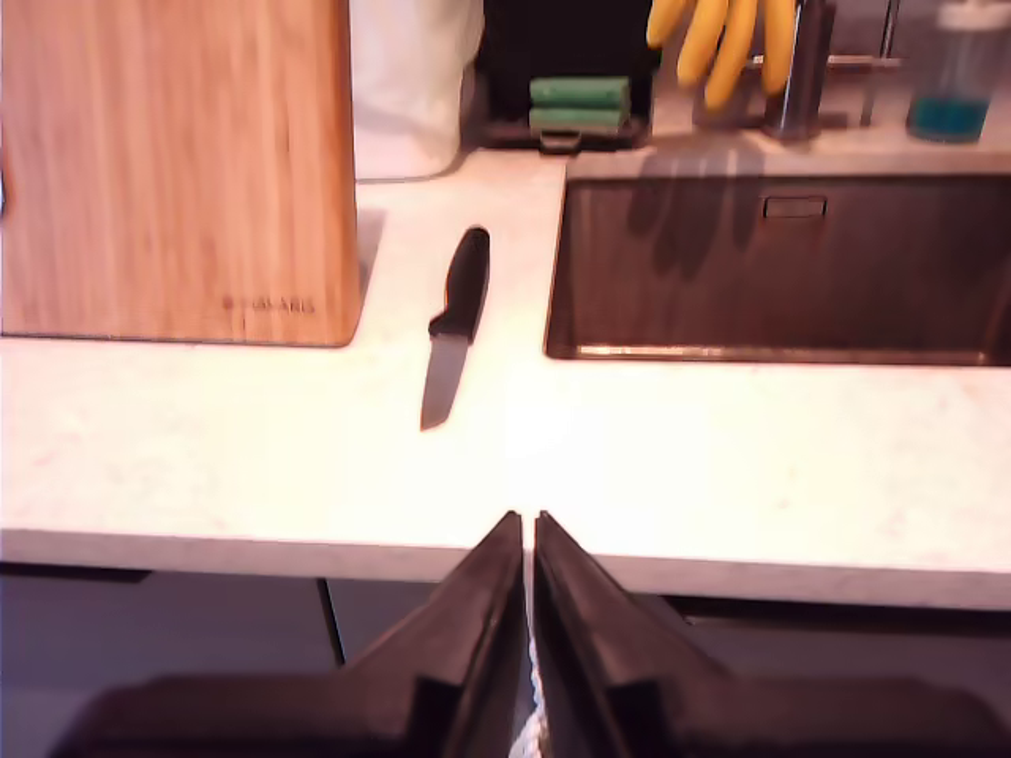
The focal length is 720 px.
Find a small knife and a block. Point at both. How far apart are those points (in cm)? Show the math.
Small knife: pixel (455, 326), depth ≈ 36.9 cm
Block: pixel (172, 157), depth ≈ 35.8 cm
Difference across the image ≈ 16.2 cm
Depth difference = 36.9 − 35.8 = 1.1 cm
Total distance = √(difference across the image² + depth difference²) = √(16.2² + 1.1²) = 16.2 cm
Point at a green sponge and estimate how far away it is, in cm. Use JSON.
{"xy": [578, 101], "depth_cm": 68.0}
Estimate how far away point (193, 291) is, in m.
0.373
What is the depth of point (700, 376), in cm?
33.8
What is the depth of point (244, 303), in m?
0.371
